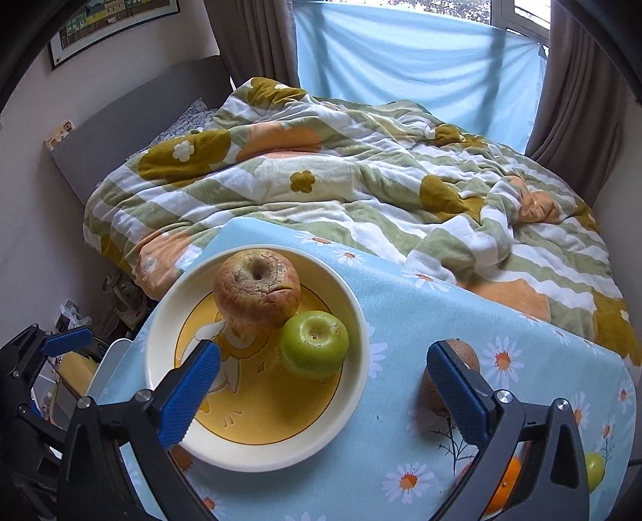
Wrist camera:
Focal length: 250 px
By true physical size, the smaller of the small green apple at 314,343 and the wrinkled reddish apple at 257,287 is the small green apple.
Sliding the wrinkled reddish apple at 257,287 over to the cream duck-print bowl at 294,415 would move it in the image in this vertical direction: down.
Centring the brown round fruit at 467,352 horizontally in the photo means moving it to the left.
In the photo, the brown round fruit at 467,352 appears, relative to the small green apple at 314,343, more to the right.
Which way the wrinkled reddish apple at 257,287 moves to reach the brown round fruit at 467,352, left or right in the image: right.
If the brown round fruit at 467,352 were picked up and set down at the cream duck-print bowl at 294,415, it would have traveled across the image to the left.
